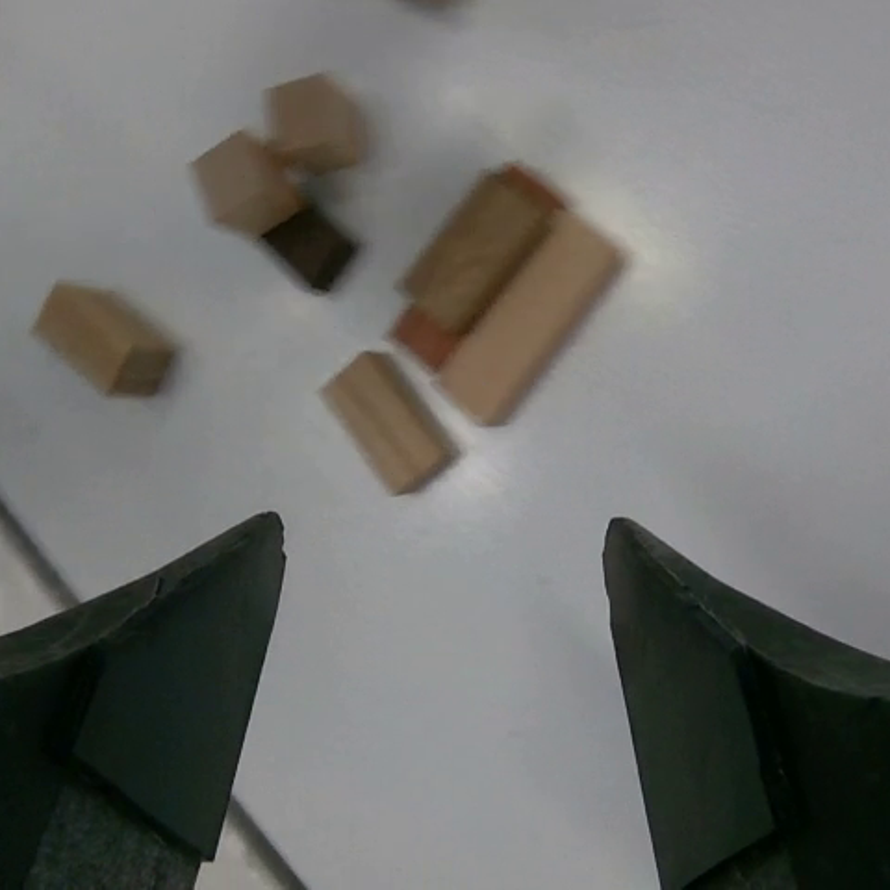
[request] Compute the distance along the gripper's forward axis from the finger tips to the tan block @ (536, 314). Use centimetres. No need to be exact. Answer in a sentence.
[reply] The forward distance from the fingertips along the approach axis to the tan block @ (536, 314) is 14 cm.
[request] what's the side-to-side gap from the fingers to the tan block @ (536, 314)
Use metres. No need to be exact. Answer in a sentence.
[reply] Relative to the jaws, the side-to-side position of the tan block @ (536, 314) is 0.03 m to the right.
